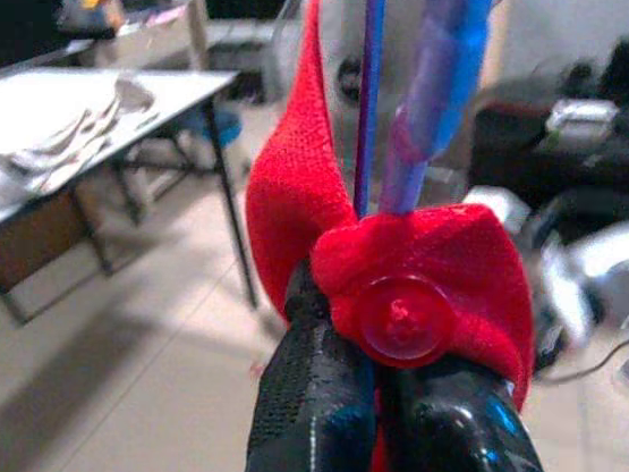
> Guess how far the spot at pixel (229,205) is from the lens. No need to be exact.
Its depth is about 123 cm.
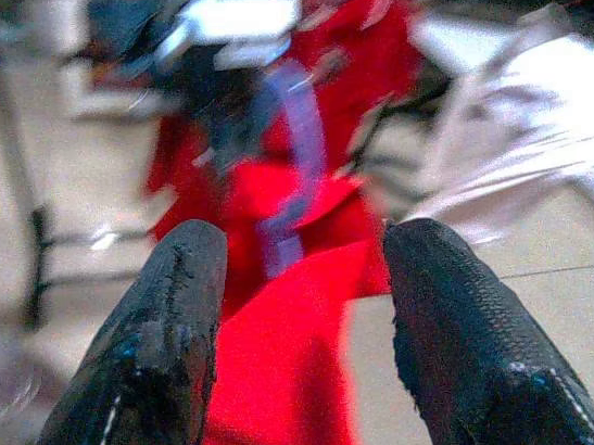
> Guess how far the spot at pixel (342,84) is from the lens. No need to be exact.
Its depth is about 95 cm.
